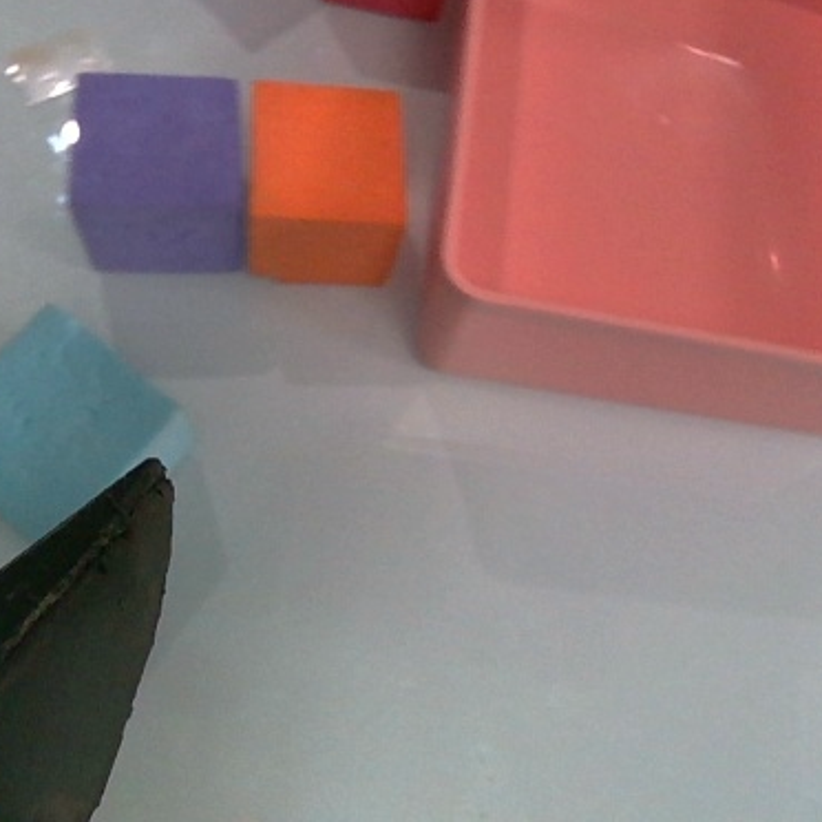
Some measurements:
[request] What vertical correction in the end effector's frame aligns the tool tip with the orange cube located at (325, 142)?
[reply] down 4.8 cm
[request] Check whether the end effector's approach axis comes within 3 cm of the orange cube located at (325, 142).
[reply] no
